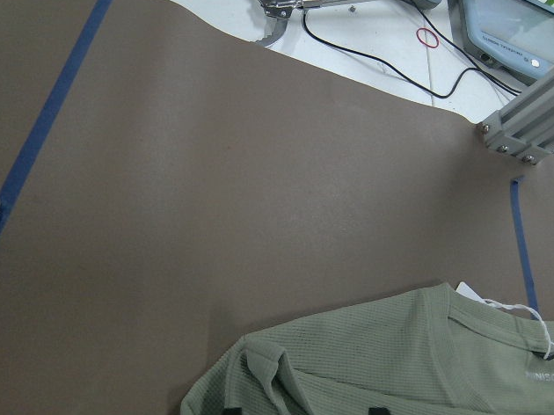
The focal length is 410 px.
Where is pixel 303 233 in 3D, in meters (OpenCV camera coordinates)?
(0.020, 0.019, 0.298)

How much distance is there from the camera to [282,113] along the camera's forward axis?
0.340 metres

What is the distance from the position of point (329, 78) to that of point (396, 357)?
0.245 meters

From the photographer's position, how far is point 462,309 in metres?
0.315

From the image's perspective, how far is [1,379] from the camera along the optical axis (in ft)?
0.662

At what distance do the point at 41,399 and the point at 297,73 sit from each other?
303 millimetres

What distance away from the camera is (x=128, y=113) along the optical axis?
0.291 m

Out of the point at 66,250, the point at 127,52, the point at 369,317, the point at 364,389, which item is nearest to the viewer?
the point at 66,250

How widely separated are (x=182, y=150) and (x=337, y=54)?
1.164 feet

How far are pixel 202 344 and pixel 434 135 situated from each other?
0.288 meters

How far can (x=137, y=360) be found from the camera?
226 mm

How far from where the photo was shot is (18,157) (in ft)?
0.824

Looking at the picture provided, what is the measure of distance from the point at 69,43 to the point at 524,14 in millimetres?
794

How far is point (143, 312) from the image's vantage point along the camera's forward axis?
23.8 centimetres

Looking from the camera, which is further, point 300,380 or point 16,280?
point 300,380

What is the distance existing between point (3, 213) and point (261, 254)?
0.156 metres

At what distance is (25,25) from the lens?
29.3cm

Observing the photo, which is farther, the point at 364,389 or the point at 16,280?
the point at 364,389

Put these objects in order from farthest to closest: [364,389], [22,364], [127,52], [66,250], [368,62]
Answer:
[368,62], [127,52], [364,389], [66,250], [22,364]

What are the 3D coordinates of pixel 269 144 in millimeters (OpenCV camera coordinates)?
(-6, -49, 321)

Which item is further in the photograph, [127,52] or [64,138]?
[127,52]

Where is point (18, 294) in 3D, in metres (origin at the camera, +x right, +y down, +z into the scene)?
(-0.140, 0.047, 0.220)

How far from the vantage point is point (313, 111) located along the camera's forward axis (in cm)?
35.3
